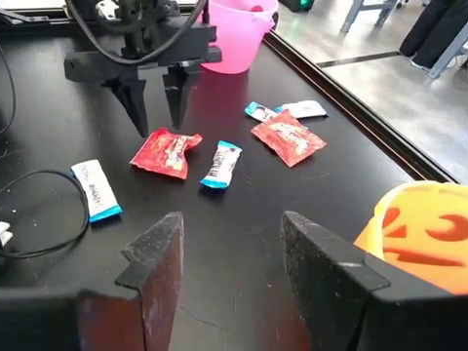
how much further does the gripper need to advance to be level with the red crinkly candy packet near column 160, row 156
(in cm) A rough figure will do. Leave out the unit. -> 28
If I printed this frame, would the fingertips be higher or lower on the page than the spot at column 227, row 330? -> higher
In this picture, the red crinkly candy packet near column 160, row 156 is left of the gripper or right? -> left
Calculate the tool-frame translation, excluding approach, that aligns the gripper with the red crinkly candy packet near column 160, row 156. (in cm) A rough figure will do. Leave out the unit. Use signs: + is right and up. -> -7, -6
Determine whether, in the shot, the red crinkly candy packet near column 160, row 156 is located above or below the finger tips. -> above
